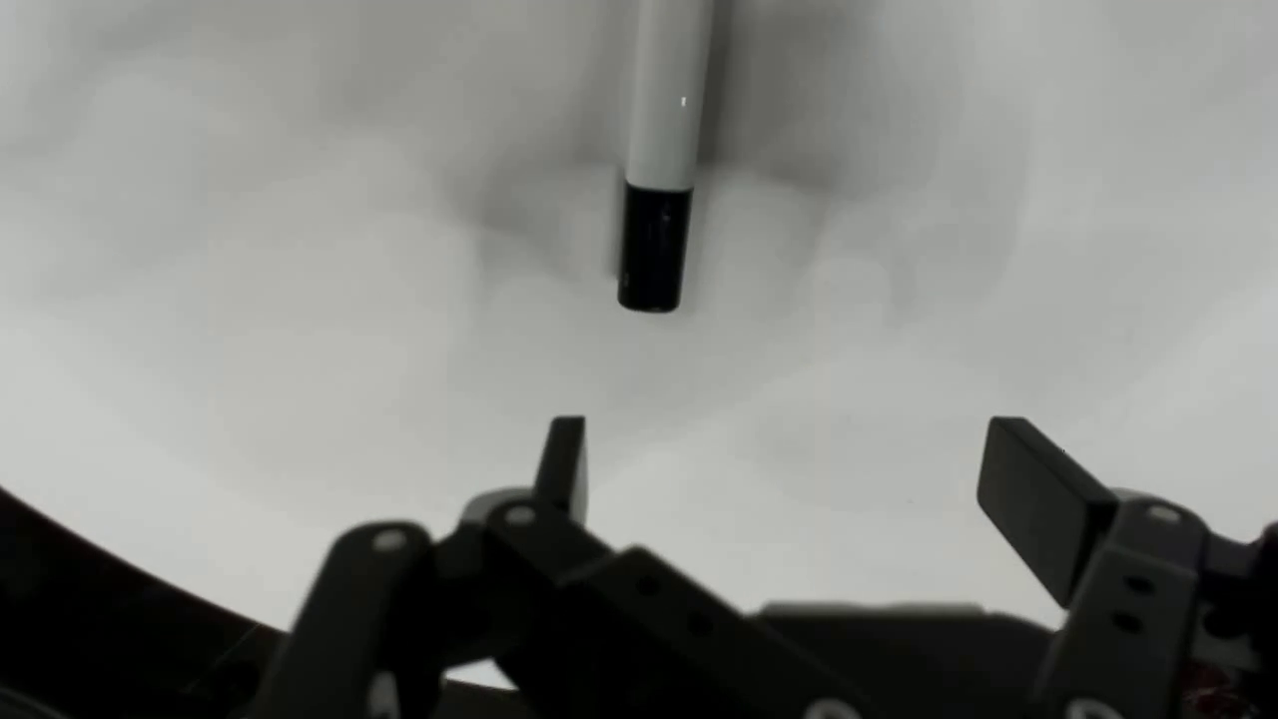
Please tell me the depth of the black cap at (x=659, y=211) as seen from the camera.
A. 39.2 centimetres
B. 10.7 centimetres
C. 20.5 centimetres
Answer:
C
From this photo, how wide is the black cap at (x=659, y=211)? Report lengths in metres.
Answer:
0.018 metres
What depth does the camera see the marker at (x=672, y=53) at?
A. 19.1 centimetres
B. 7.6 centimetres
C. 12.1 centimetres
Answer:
A
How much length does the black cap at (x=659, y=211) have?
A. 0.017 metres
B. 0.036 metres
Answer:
B
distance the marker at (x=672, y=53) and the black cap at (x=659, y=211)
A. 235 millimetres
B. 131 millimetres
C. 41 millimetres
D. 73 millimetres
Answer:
C
